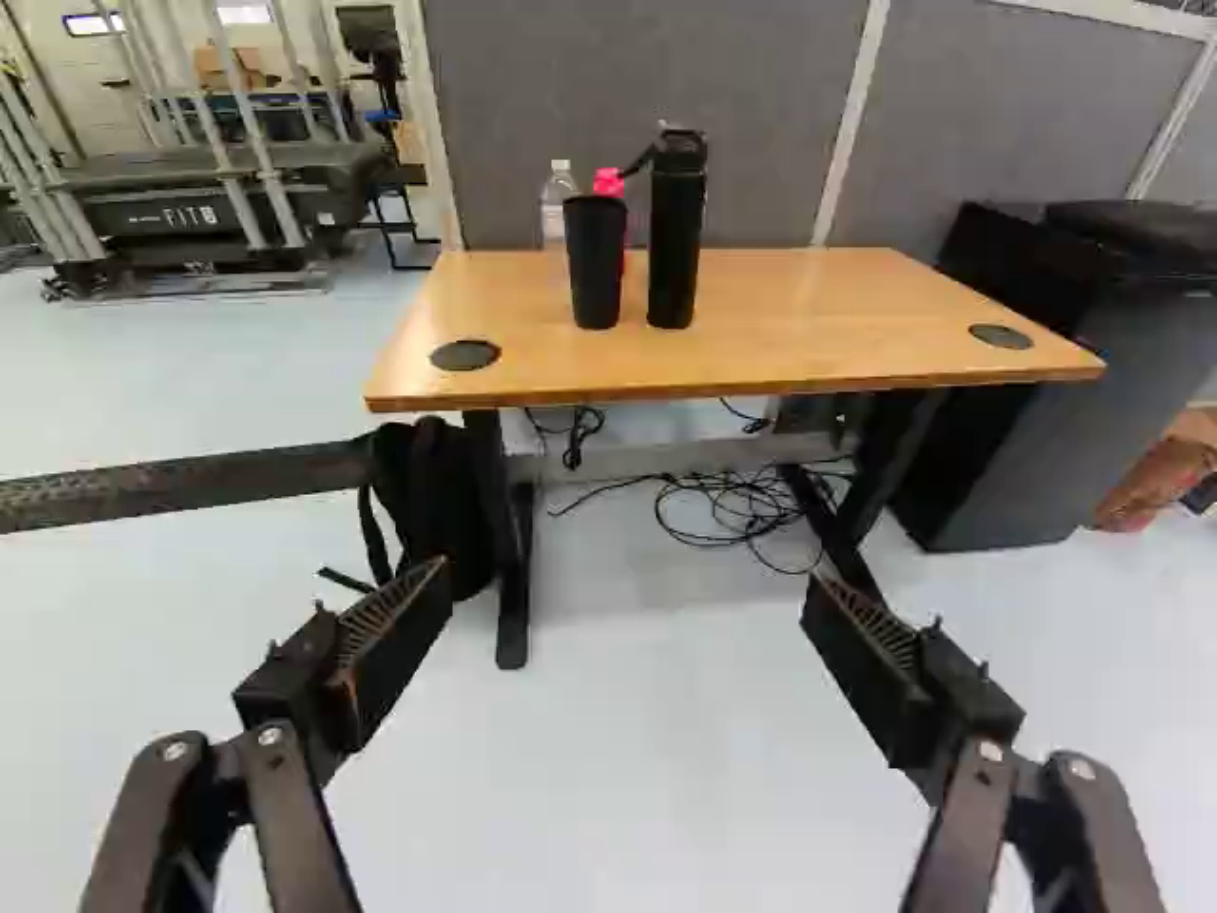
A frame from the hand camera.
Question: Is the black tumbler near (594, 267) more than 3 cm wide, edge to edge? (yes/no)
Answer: yes

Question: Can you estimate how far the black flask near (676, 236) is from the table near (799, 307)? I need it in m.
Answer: 0.293 m

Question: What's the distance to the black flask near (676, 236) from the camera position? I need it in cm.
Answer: 61.5 cm

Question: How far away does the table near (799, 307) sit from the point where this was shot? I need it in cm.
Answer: 78.8 cm

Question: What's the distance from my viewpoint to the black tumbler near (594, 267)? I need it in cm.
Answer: 63.1 cm

